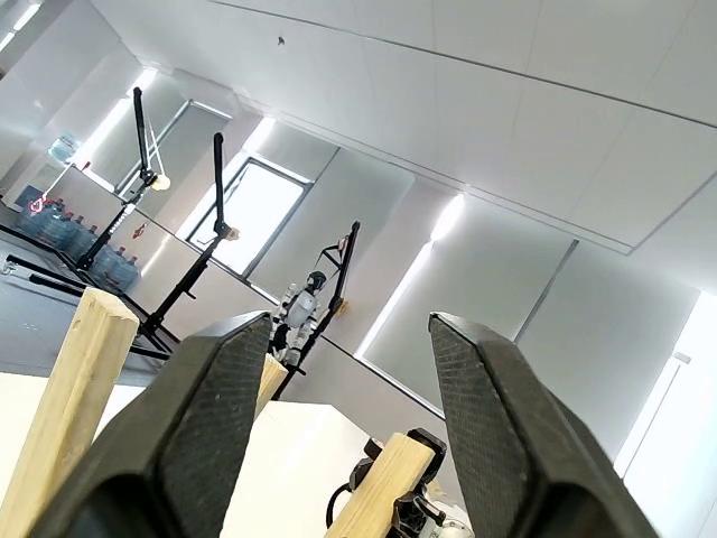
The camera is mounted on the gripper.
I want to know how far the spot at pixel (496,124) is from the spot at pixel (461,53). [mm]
About 474 millimeters.
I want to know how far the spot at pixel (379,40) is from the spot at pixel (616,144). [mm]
About 1485 millimeters.
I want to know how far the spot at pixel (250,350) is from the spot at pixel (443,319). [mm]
About 51 millimeters.
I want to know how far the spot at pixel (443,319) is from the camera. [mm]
Somewhere near 92 millimeters.
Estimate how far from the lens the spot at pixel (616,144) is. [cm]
178.3 centimeters or so.
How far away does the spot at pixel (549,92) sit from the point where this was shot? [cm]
The spot at pixel (549,92) sits about 176.5 centimeters away.
